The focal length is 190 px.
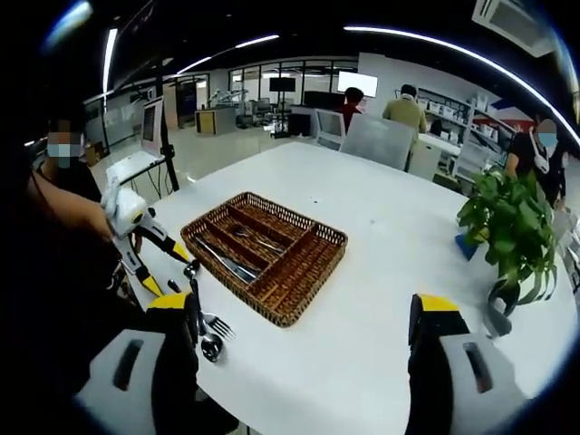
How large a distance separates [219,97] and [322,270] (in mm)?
6318

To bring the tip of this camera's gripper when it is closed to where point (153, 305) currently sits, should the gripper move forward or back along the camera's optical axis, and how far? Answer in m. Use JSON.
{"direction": "back", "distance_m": 0.056}

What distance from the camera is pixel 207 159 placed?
3.268 metres

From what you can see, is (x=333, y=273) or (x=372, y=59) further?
(x=372, y=59)

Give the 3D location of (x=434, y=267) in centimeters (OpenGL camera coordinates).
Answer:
(36.4, -15.3, -41.2)

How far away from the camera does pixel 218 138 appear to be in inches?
178.41

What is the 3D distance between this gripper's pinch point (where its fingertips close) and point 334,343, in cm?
23.8

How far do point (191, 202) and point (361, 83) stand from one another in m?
2.930

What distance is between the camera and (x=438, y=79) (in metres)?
2.950

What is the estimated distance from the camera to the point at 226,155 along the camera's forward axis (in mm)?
3413

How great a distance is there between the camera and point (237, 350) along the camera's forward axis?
0.834 feet

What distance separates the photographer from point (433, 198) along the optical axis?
73.0cm

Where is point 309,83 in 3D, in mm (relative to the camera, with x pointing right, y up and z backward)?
(289, 4316, -5420)

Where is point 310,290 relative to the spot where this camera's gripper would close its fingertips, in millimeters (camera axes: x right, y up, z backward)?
(5, -84, -189)

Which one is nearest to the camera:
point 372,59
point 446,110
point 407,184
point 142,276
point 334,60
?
point 142,276

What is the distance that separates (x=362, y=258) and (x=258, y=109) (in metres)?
6.561

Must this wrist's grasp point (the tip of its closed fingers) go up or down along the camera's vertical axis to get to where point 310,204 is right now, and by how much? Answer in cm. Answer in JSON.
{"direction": "up", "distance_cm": 7.9}

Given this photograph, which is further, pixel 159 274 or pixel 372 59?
pixel 372 59

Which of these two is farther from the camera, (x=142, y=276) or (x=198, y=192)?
(x=198, y=192)

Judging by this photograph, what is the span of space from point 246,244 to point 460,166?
101.75 inches

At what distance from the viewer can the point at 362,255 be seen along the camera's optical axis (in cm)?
45.6

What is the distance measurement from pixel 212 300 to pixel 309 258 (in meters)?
0.238

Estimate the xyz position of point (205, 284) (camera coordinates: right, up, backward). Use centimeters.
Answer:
(-20.9, -15.9, -35.9)

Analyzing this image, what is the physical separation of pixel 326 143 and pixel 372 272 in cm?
210.9

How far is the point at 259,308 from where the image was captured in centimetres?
30.7

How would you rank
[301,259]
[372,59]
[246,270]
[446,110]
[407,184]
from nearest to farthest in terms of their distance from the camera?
[246,270] → [301,259] → [407,184] → [446,110] → [372,59]

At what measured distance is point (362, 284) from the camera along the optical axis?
0.385 meters
